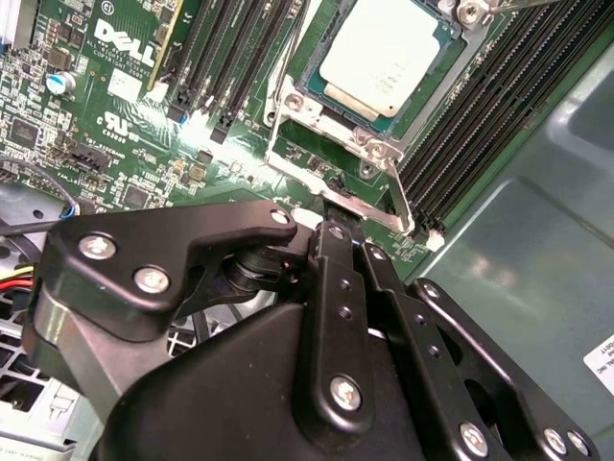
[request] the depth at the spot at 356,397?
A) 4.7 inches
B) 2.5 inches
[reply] B) 2.5 inches
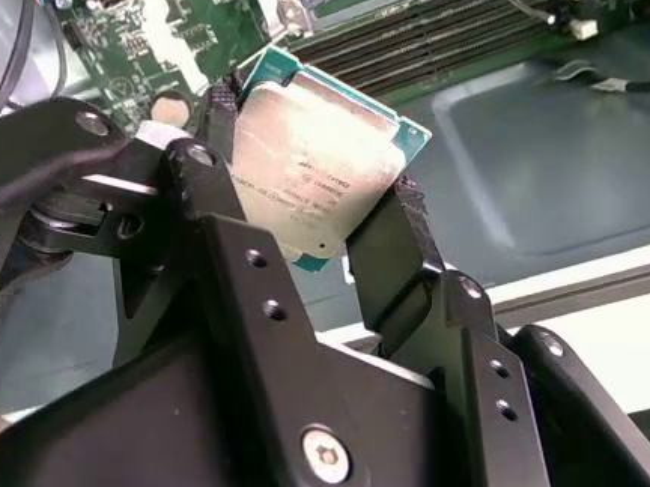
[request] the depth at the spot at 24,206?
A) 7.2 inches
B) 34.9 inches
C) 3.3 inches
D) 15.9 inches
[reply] C) 3.3 inches
